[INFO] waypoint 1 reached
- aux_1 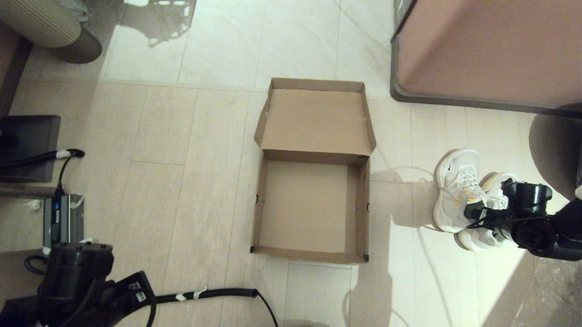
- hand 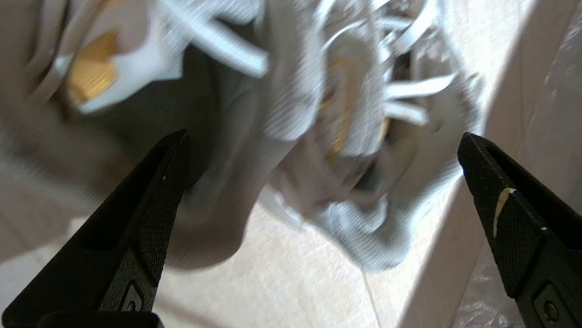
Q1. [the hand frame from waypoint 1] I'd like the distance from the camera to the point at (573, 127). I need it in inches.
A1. 14.4

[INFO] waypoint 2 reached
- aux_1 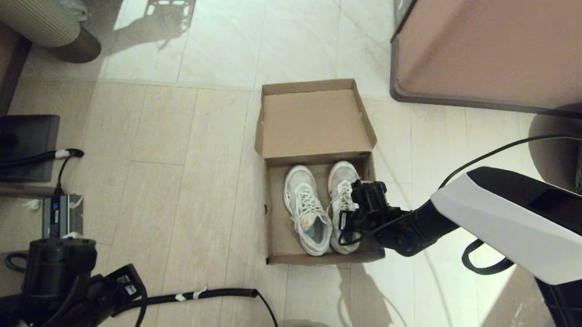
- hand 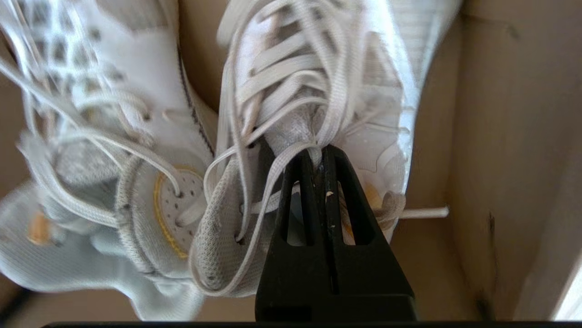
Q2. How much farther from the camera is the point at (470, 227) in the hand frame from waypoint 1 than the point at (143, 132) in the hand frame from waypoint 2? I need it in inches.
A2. 8.4

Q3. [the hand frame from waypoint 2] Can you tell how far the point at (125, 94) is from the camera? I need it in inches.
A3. 6.4

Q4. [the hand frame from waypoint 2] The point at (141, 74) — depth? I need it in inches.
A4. 6.4

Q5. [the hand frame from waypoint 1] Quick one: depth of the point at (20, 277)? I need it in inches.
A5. 8.9

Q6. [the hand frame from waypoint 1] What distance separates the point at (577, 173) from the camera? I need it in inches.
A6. 15.5

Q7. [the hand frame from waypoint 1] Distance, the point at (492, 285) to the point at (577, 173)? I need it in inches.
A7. 6.3

